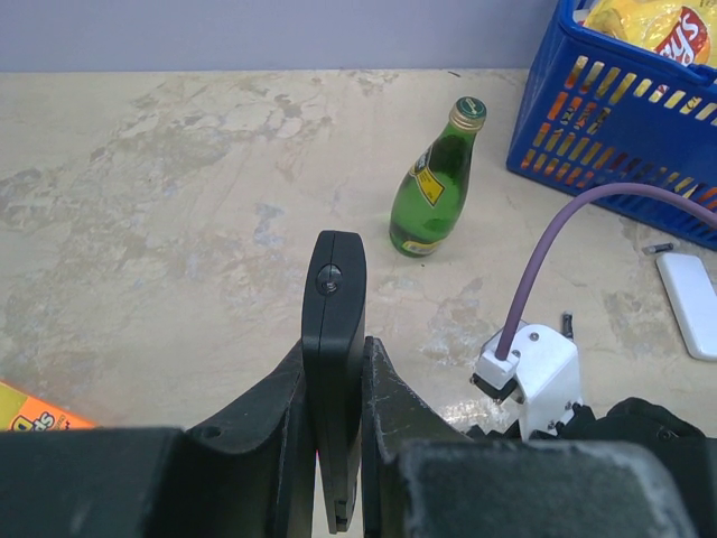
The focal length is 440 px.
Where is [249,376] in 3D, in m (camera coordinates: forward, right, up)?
(0.396, -0.106, -0.094)

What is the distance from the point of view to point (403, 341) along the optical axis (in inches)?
17.22

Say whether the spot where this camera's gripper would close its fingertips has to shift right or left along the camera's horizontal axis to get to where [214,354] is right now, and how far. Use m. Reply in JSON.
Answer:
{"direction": "left", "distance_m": 0.131}

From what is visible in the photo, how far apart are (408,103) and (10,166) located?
0.485m

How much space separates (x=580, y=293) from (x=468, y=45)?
0.402 metres

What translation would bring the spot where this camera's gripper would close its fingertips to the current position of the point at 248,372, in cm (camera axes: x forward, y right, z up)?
(25.0, -9.9, -6.7)

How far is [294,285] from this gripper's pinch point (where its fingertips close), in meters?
0.308

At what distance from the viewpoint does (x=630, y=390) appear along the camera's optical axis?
44.9 cm

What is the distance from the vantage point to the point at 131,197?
46.9 cm

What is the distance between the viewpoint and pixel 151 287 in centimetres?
42.3

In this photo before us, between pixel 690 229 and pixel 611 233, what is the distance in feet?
0.330

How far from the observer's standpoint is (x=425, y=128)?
0.597 meters

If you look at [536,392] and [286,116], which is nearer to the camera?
[536,392]

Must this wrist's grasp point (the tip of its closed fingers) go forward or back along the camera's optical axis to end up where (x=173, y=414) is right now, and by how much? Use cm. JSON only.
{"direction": "forward", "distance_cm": 22.2}

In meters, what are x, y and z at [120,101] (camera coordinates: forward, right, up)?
(0.536, -0.304, 0.212)

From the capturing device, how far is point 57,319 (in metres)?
0.393

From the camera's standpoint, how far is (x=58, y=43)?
1.707 ft

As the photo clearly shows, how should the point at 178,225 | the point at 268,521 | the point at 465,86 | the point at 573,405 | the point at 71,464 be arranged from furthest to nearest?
1. the point at 465,86
2. the point at 178,225
3. the point at 573,405
4. the point at 268,521
5. the point at 71,464

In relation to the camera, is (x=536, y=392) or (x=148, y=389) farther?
(x=148, y=389)

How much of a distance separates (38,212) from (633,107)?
61.8cm

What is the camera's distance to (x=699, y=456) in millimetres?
161

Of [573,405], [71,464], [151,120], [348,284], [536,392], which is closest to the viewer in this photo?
[71,464]

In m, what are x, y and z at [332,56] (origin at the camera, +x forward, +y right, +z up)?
(0.615, -0.047, 0.305)

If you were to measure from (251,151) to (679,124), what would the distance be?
466 millimetres

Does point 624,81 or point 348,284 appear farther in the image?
point 624,81

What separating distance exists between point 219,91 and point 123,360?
368mm

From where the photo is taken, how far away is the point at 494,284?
488mm
